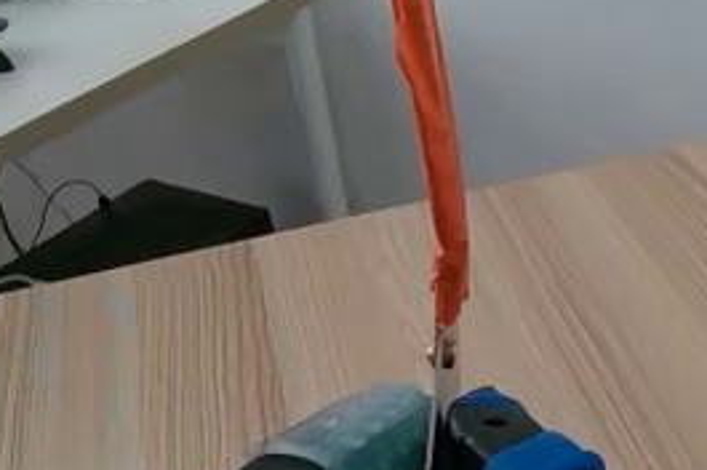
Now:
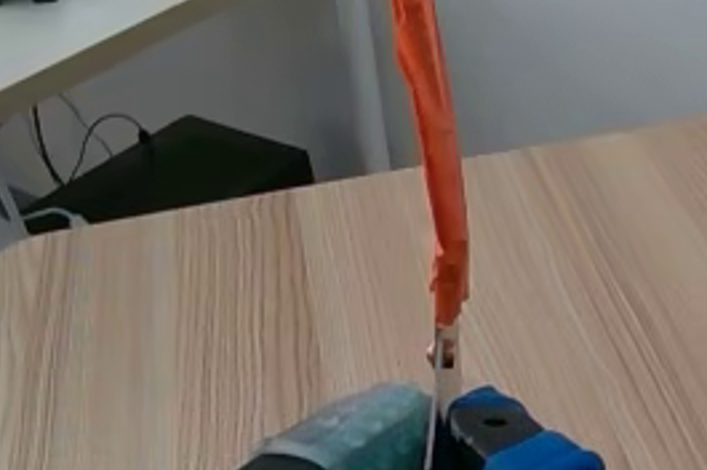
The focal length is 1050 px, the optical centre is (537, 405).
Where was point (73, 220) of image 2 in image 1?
[34, 283]
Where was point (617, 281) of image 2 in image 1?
[574, 311]
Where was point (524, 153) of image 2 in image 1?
[478, 194]
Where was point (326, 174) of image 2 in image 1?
[286, 225]
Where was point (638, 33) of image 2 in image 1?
[587, 78]
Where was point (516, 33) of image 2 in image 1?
[468, 84]
